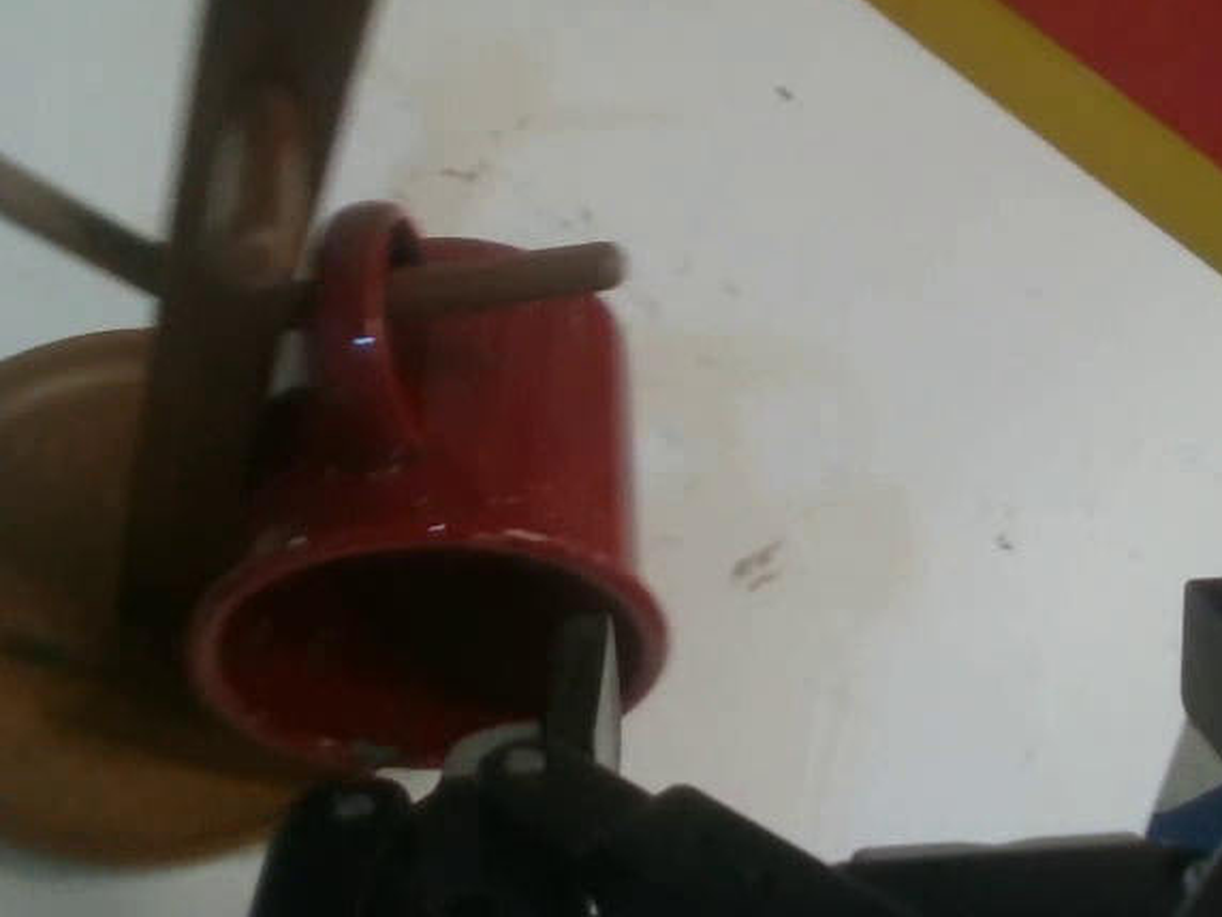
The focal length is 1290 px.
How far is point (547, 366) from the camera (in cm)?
29.7
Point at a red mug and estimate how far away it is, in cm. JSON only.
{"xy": [449, 516], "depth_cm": 25.4}
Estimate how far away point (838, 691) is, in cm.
42.6
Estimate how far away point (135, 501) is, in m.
0.283
